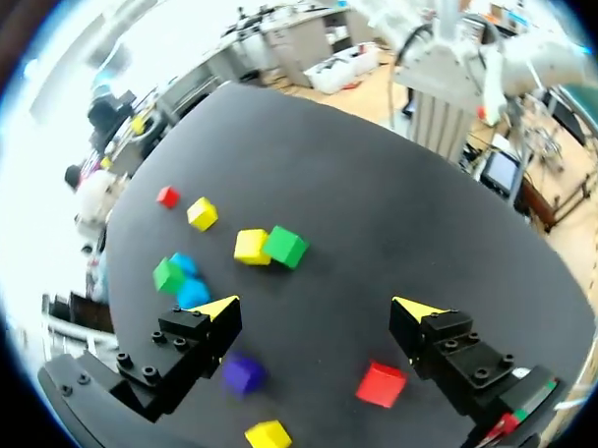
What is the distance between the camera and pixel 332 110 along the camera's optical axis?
0.315 meters

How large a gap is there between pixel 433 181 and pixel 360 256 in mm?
128

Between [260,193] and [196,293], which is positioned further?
[260,193]

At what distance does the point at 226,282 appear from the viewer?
24.2 cm

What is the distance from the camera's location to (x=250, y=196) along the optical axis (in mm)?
290

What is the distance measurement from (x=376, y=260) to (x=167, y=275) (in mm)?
234

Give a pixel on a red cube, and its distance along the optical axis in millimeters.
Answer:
(382,384), 117 millimeters

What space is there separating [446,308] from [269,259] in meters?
0.194

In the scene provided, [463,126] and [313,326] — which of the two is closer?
[313,326]

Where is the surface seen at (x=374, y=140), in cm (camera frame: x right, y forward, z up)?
(10.3, 25.8, 11.6)

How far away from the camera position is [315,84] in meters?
1.620

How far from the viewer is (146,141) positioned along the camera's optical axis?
144.7 centimetres

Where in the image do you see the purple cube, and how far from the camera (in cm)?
[242, 373], 15.8 cm

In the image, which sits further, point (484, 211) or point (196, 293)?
point (196, 293)

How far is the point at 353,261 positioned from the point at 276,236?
0.082 meters

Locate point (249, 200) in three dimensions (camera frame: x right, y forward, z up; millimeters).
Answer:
(-70, 286, 32)

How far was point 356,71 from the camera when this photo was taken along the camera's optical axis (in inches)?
61.65

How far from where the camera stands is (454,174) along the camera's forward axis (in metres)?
0.196

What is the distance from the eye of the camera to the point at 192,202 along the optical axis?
339mm
